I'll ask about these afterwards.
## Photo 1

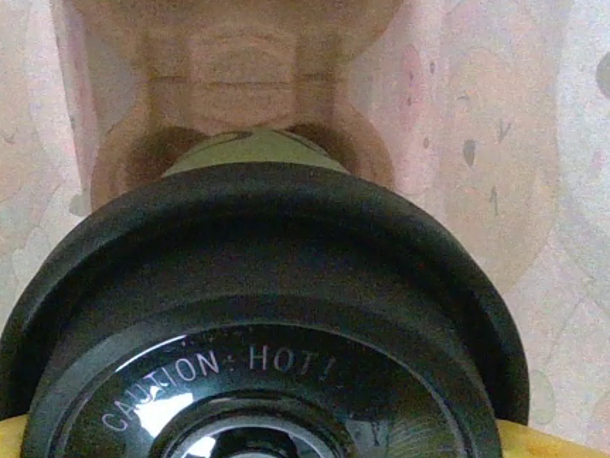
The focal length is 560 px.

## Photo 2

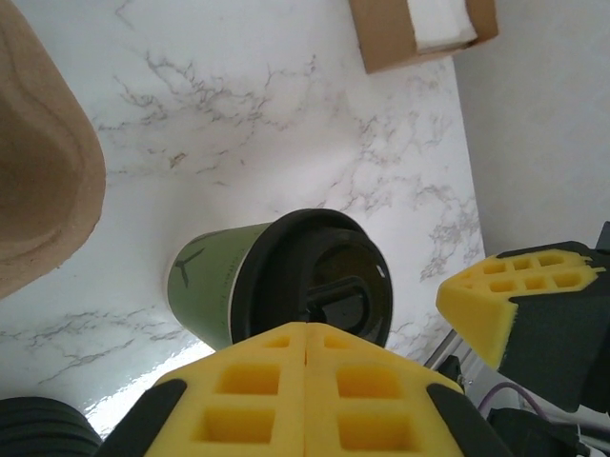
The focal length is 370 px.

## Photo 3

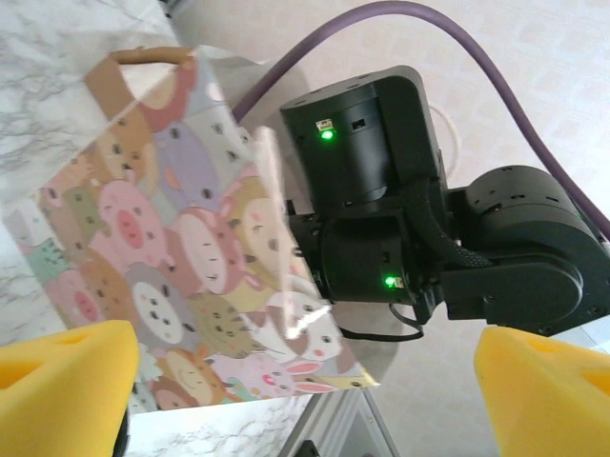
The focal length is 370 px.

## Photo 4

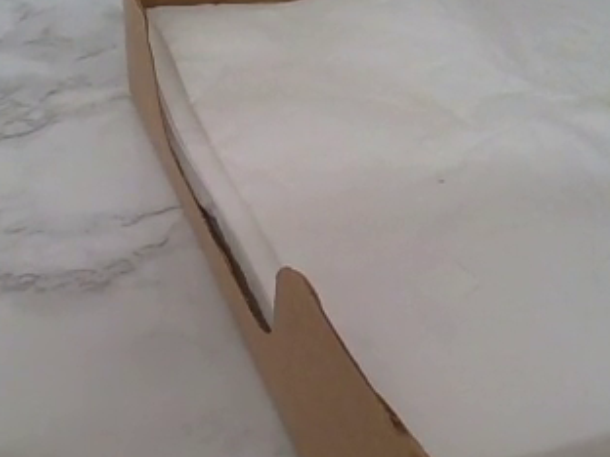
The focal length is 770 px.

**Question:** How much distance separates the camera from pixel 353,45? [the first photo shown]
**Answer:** about 184 mm

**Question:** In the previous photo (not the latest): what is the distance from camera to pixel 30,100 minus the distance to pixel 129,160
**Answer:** about 151 mm

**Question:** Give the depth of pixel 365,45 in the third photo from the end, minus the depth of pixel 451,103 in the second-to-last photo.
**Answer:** -181 mm

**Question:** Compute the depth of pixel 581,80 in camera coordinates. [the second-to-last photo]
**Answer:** about 465 mm

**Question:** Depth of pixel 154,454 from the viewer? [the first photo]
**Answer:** about 73 mm

